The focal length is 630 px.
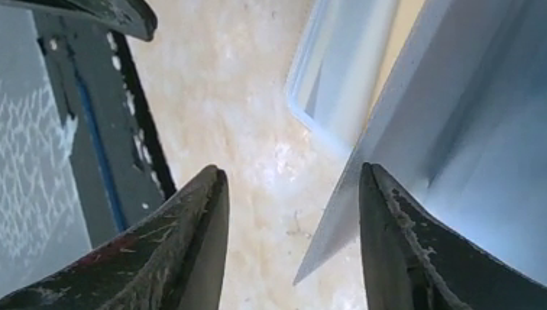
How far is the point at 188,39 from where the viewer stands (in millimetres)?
333

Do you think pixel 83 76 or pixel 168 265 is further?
pixel 83 76

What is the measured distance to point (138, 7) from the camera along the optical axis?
0.200 meters

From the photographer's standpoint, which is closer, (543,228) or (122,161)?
(543,228)

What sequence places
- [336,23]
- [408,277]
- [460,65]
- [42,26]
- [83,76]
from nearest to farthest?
[408,277], [460,65], [336,23], [83,76], [42,26]

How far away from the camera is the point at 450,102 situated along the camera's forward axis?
171 mm

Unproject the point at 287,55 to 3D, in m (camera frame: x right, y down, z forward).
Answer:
(0.006, -0.043, 0.265)

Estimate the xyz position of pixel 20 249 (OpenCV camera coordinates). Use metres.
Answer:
(-0.244, 0.090, 0.633)

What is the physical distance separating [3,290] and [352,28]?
62.2 centimetres

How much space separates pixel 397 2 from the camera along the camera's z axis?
0.193 meters

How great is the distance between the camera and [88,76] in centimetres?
44.8

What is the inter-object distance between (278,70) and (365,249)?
14.5 centimetres

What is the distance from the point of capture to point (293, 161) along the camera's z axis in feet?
0.886

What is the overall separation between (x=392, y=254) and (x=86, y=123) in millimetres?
388

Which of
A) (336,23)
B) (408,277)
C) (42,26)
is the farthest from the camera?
(42,26)

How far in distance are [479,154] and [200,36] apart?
7.19 inches

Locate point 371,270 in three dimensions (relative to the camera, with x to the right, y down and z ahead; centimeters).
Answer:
(2.0, 2.3, 12.7)

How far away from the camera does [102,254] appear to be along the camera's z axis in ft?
0.315

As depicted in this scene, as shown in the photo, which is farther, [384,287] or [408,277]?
[384,287]

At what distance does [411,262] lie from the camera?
90 mm

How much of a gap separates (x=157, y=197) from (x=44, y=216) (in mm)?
217

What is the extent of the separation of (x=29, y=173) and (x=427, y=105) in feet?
1.639

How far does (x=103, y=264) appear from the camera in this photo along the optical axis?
0.091 metres
